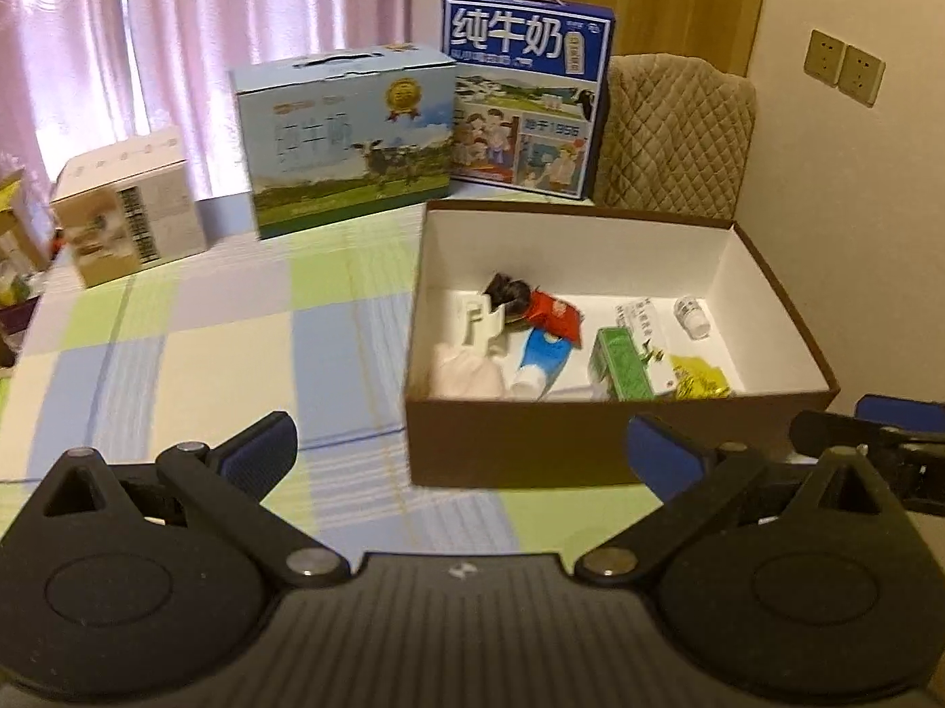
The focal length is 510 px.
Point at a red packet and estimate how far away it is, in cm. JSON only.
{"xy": [550, 313], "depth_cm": 49.6}
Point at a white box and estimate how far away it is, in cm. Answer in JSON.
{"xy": [123, 206], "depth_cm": 49.4}
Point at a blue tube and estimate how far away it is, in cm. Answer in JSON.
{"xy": [546, 353], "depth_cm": 48.2}
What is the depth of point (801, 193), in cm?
82.8
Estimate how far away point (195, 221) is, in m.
0.562
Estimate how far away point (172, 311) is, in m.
0.510
